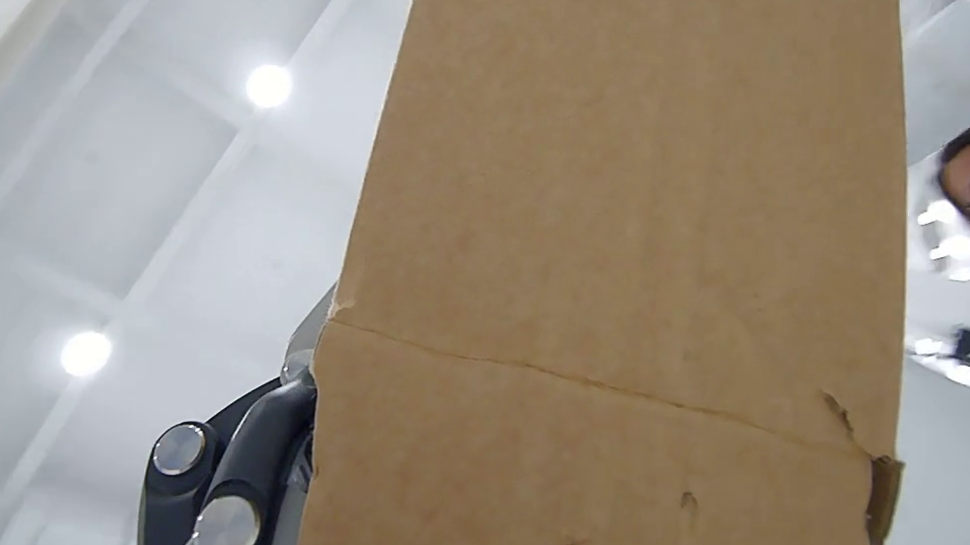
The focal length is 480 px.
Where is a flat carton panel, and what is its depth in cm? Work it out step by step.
Pixel: (630, 295)
Endpoints: (335, 299), (901, 360)
Size in the image = sqrt((901 - 335)^2 + (360 - 299)^2) = 569 px
Physical size ≈ 6.6 cm
Distance = focal length * physical size / size in the image = 480 * 6.6 / 569 = 5.6 cm
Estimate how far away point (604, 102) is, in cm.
6.4
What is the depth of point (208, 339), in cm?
370.6
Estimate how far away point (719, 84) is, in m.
0.062
